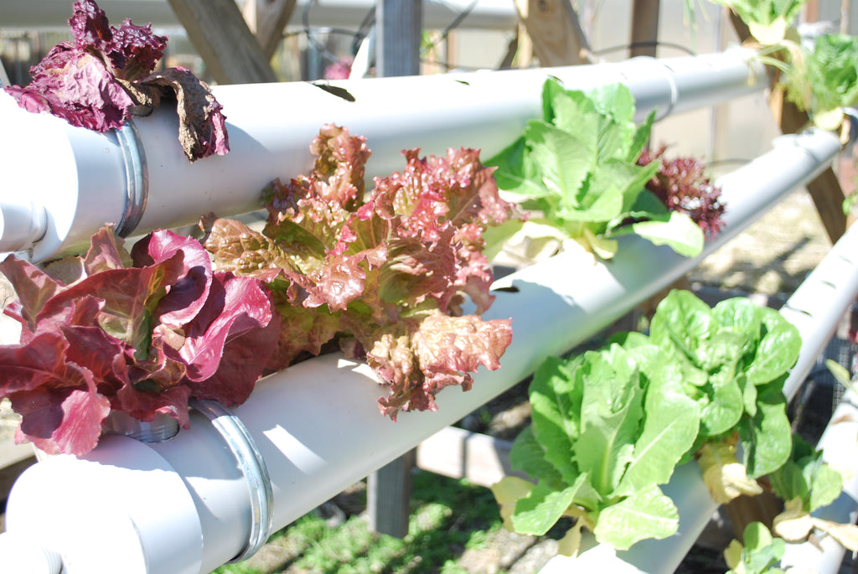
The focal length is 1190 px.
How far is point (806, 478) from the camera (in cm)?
130.9
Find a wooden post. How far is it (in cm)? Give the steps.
Location: (793, 124)
Edges: (734, 12), (844, 232)
Apparent size = √((844 - 734)² + (232 - 12)²) = 246 px
Actual size ≈ 51.8 cm
Depth = focal length · actual size / apparent size = 1190 · 51.8 / 246 = 250.6 cm
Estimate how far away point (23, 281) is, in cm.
84.9
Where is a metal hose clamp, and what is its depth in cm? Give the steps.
Location: (248, 469)
Edges: (220, 404), (266, 538)
Apparent size = √((266 - 220)² + (538 - 404)²) = 142 px
Actual size ≈ 10.5 cm
Depth = focal length · actual size / apparent size = 1190 · 10.5 / 142 = 88.0 cm
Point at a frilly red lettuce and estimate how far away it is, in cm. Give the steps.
Location: (378, 266)
Edges: (210, 219), (509, 338)
Apparent size = √((509 - 210)² + (338 - 219)²) = 322 px
Actual size ≈ 26.9 cm
Depth = focal length · actual size / apparent size = 1190 · 26.9 / 322 = 99.4 cm
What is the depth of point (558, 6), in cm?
184.7
